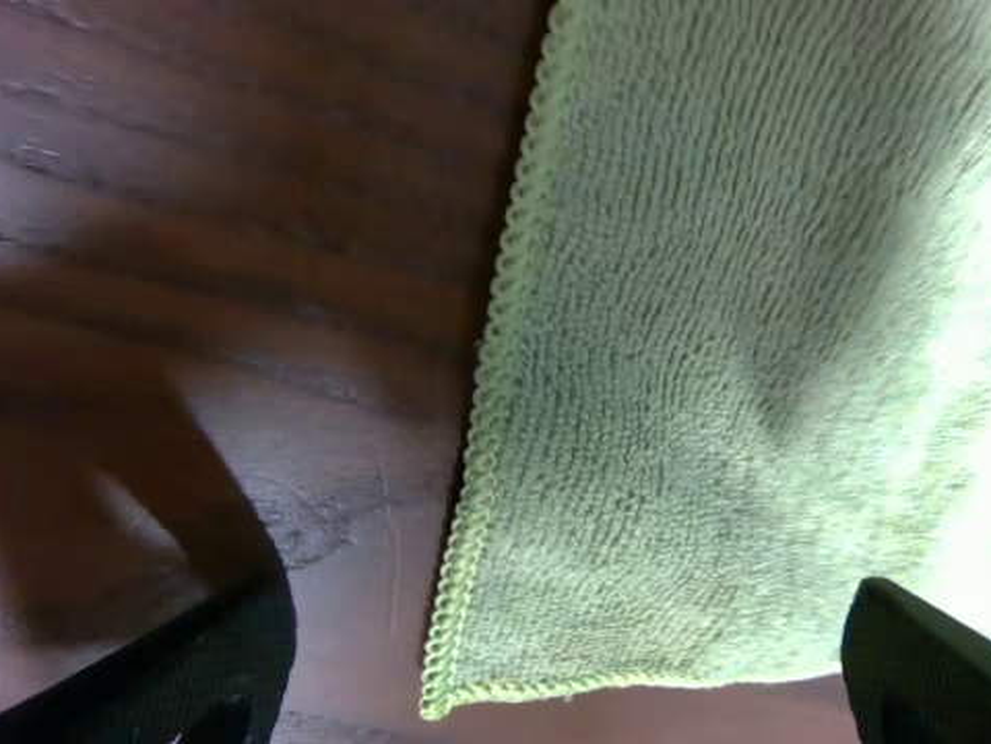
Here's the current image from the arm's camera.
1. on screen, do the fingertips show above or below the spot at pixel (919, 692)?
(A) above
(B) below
(A)
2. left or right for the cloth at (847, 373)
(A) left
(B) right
(B)
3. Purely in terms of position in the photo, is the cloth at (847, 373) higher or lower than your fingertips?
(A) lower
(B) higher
(B)
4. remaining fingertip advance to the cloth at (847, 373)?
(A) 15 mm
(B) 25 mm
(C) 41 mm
(C)
